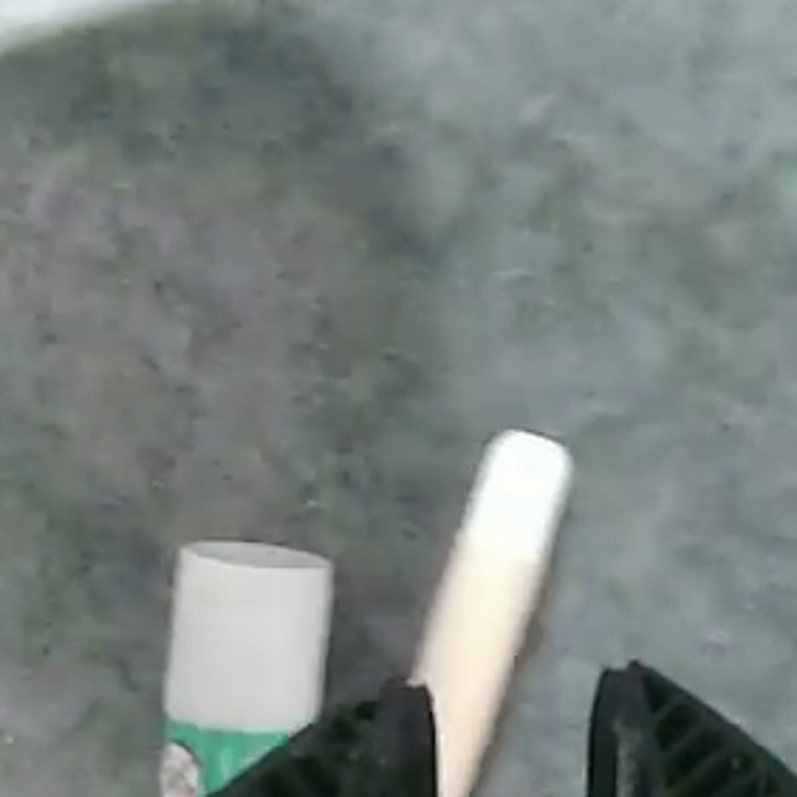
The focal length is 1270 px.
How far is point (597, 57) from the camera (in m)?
0.171
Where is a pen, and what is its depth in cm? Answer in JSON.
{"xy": [496, 580], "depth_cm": 17.3}
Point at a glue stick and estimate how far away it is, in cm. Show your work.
Location: (244, 659)
Edges: (166, 685), (321, 699)
Size in pixels = √((321 - 166)² + (699 - 685)²) = 156 px
True size ≈ 2.0 cm
Distance = focal length × true size / size in pixels = 1270 × 2.0 / 156 = 16.3 cm
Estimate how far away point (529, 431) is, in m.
0.176
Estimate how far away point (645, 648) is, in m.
0.180
